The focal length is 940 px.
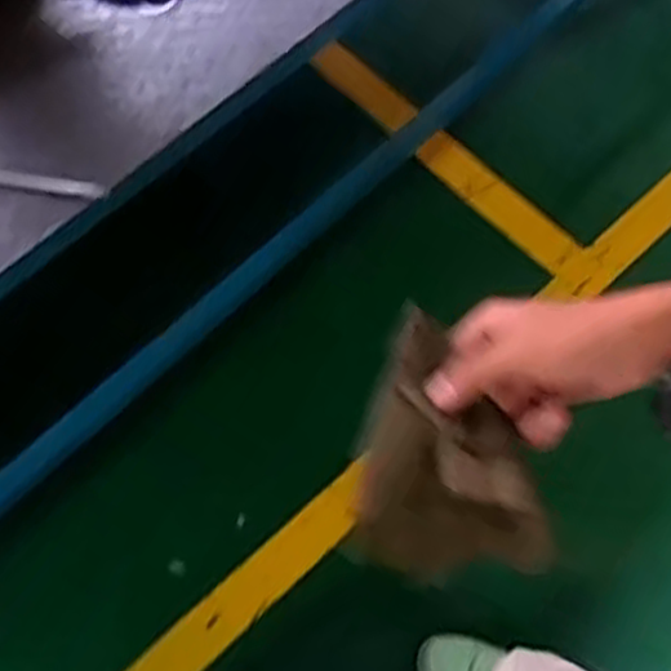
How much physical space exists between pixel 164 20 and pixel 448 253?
79.1 centimetres

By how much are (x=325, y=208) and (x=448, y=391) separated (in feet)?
4.115

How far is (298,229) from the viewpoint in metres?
1.785

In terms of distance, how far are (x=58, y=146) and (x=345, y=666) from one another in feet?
2.911

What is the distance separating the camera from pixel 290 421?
1866 mm

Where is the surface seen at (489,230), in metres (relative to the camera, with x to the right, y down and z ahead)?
(0.295, -0.201, 1.765)

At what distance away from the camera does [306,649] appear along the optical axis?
1533mm

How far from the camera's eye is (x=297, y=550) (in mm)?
1571

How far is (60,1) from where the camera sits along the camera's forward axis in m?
1.231

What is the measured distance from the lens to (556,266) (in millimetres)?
1730

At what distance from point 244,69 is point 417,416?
0.751 m

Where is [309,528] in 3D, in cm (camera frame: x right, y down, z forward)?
(-3.6, 31.1, 161.4)

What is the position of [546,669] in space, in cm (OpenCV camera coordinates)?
(29.8, 46.1, 134.2)

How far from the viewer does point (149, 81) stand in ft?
3.943

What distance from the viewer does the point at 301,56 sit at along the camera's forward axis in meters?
1.221

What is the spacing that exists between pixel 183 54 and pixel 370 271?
77.1 centimetres

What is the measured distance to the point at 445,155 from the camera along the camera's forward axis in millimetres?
1769

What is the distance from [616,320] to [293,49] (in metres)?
0.791
